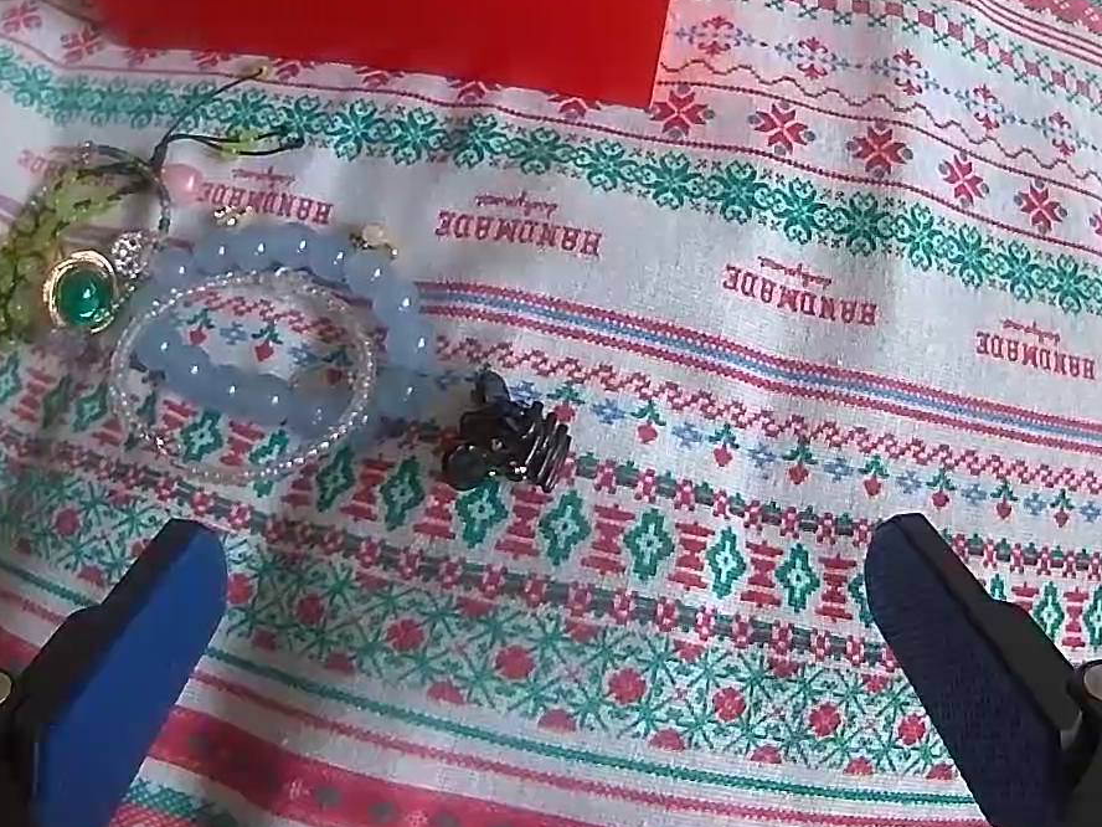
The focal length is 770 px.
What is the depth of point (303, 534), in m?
0.154
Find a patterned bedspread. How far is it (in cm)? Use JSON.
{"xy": [982, 203], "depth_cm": 19.0}
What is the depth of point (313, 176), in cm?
19.2
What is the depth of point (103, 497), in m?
0.150
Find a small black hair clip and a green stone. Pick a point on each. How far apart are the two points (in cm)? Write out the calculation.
Small black hair clip: pixel (506, 451), depth ≈ 15.2 cm
Green stone: pixel (85, 298), depth ≈ 16.8 cm
Offset in the image plane ≈ 11.3 cm
Depth offset = 16.8 - 15.2 = 1.6 cm
Total distance = sqrt(offset in the image plane^2 + depth offset^2) = sqrt(11.3^2 + 1.6^2) = 11.4 cm
